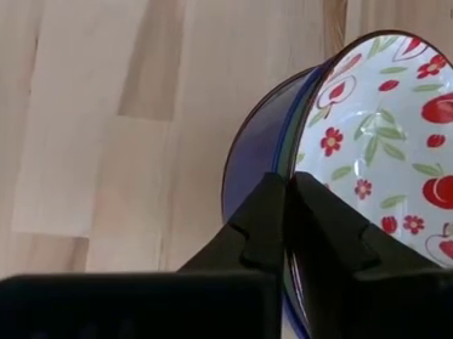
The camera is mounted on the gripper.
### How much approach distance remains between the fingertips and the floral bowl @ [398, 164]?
3.4 cm.

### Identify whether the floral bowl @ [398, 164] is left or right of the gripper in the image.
Right.

